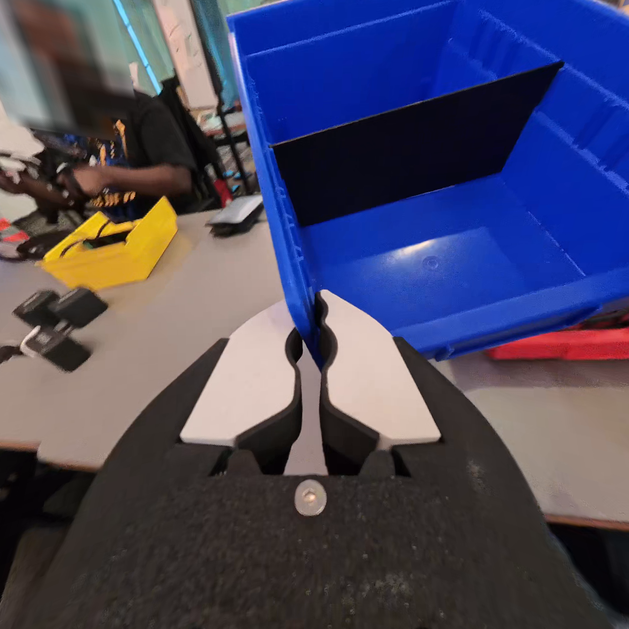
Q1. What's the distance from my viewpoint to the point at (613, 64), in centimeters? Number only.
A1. 14.6

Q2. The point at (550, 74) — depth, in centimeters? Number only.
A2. 17.0

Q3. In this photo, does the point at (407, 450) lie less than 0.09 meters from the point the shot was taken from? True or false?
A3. True.

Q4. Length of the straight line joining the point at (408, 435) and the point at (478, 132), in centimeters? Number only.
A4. 23.3

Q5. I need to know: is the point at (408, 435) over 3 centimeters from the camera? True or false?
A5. True.

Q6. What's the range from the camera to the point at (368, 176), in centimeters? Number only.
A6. 20.7

